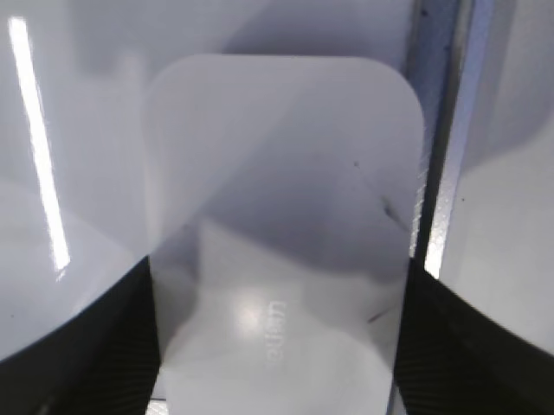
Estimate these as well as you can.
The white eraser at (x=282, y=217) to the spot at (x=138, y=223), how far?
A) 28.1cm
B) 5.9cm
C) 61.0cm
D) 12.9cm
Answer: B) 5.9cm
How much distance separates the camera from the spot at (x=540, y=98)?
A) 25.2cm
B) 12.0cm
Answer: B) 12.0cm
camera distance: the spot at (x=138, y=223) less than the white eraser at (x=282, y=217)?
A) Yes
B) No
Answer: B) No
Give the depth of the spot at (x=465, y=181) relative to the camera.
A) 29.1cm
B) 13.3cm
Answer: B) 13.3cm
